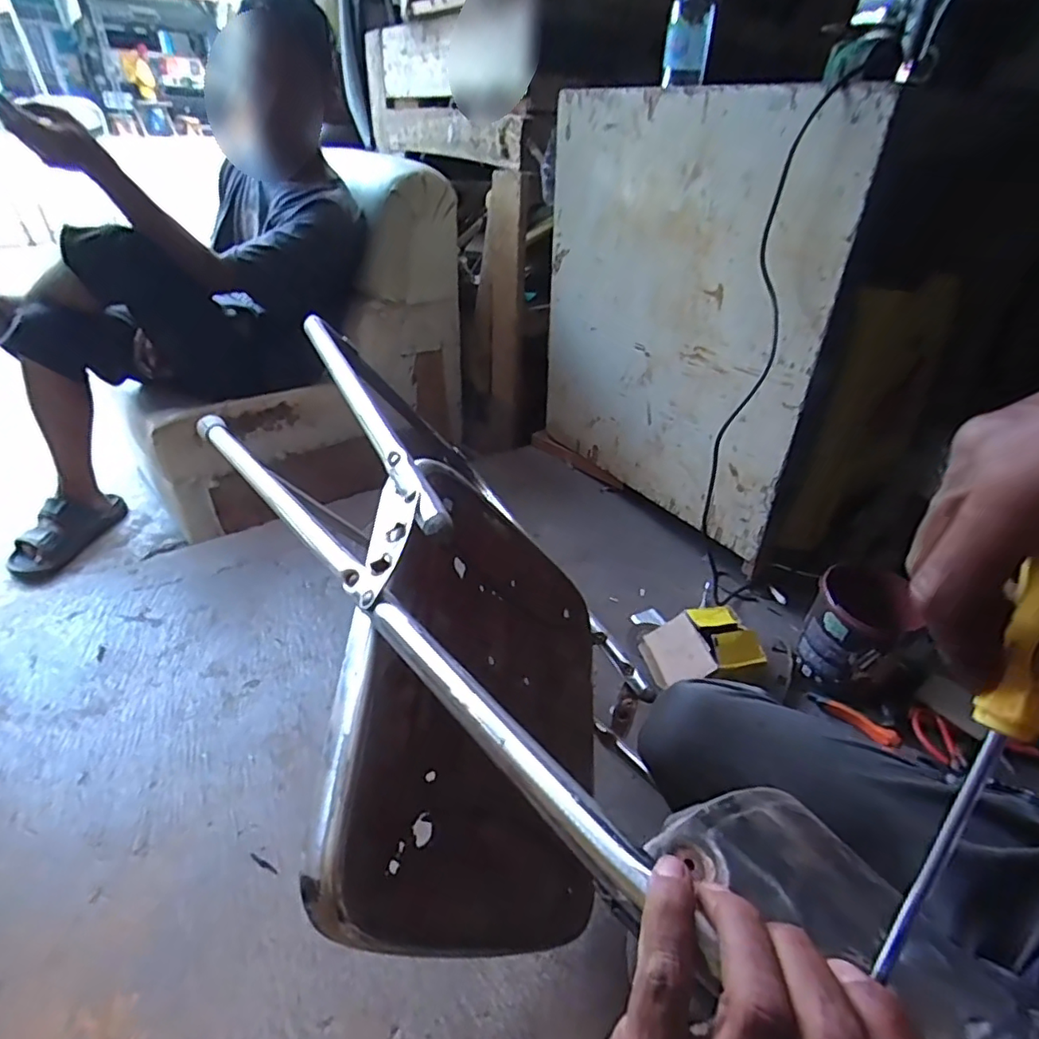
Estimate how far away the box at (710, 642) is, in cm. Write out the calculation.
Endpoints: (640, 653), (758, 639)
Actual size ≈ 18.3 cm
Size in the image = √((758 − 640)² + (653 − 639)²) = 119 px
Focal length ≈ 590 px
Distance = focal length × actual size ÷ size in the image = 590 × 18.3 ÷ 119 = 90.7 cm
